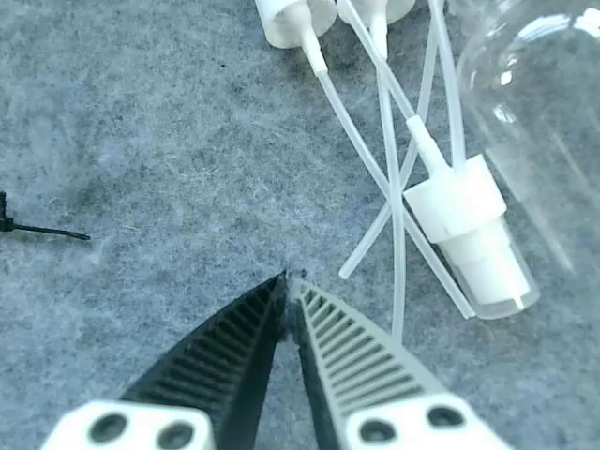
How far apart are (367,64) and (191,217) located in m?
0.07

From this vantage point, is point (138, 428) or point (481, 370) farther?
point (481, 370)

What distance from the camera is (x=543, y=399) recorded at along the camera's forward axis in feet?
0.39

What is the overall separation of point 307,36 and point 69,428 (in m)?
0.12

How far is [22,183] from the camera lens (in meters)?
0.15

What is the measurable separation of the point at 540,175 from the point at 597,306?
3.9cm

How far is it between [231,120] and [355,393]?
0.305 feet

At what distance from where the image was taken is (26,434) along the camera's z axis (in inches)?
5.80

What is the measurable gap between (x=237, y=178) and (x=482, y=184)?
7.3cm

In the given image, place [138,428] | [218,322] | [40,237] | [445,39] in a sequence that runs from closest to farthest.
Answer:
[138,428]
[218,322]
[445,39]
[40,237]

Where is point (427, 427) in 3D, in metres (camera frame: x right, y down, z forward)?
(0.021, 0.034, 0.071)

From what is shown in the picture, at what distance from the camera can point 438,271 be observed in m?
0.13

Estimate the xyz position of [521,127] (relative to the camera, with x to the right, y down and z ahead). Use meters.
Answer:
(0.064, -0.028, 0.123)

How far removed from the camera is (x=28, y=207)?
15.0cm

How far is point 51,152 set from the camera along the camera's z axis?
0.490 ft

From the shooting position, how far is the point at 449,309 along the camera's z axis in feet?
0.41

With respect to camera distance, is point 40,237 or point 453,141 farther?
point 40,237

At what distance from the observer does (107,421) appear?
0.240 feet

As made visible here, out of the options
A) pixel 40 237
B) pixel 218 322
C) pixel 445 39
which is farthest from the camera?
pixel 40 237

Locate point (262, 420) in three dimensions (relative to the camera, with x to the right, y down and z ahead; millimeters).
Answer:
(-11, 61, 133)

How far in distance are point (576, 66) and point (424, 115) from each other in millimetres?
44

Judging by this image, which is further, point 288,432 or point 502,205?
point 288,432

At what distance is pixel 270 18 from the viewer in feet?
0.41
